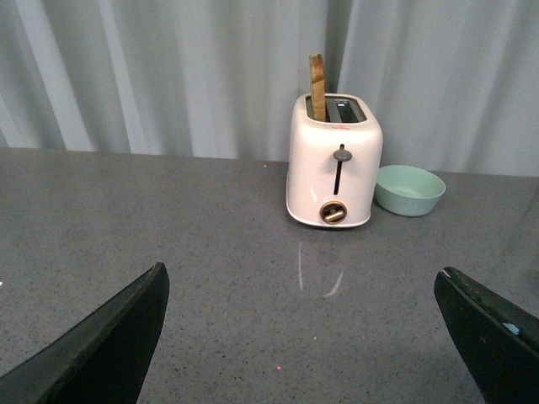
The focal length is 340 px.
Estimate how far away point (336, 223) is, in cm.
50.3
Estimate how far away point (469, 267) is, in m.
0.468
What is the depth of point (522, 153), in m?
0.697
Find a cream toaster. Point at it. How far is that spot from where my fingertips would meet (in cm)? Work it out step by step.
Where the fingertips would meet: at (298, 277), depth ≈ 10.2 cm
Cream toaster: at (335, 153), depth ≈ 43.2 cm
Forward = object depth - fingertip depth = 43.2 - 10.2 = 33.0 cm
Right of the fingertips ≈ 7.6 cm
Down from the fingertips ≈ -8.9 cm
Total distance = sqrt(forward^2 + right^2 + down^2) = sqrt(33.0^2 + 7.6^2 + (-8.9)^2) = 35.0 cm
